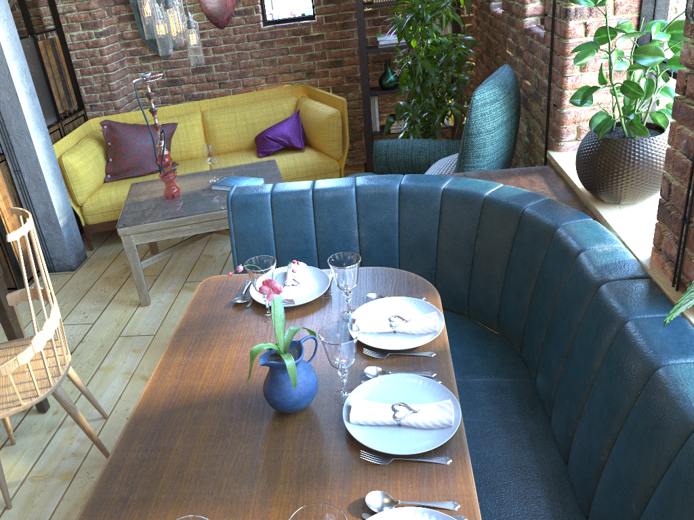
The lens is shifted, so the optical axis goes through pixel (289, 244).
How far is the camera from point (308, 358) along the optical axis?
1647 millimetres

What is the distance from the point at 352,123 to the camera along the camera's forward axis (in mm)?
4791

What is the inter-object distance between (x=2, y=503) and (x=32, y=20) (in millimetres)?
3873

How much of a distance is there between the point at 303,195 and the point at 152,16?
136 cm

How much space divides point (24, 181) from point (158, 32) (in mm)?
1339

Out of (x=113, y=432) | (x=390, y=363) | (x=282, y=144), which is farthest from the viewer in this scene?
(x=282, y=144)

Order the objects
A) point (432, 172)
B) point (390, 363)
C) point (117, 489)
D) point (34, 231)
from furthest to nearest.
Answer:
point (432, 172)
point (34, 231)
point (390, 363)
point (117, 489)

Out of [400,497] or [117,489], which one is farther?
[117,489]

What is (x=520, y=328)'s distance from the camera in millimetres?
1989

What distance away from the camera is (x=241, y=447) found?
1376mm

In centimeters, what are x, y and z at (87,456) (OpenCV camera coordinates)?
(-80, 84, 236)

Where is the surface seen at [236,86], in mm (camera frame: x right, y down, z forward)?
(-436, -1267, 4777)

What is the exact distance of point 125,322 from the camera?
3250 millimetres

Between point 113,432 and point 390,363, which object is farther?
point 113,432

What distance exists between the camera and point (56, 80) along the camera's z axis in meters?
4.32

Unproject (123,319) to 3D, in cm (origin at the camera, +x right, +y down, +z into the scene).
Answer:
(-92, 41, 329)

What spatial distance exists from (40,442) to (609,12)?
275 centimetres

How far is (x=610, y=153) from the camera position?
181 centimetres

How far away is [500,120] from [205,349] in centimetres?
155

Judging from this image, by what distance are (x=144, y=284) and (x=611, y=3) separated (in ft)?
8.29

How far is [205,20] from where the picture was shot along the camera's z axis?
181 inches

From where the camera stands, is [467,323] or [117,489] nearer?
[117,489]

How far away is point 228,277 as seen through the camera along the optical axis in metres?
2.14
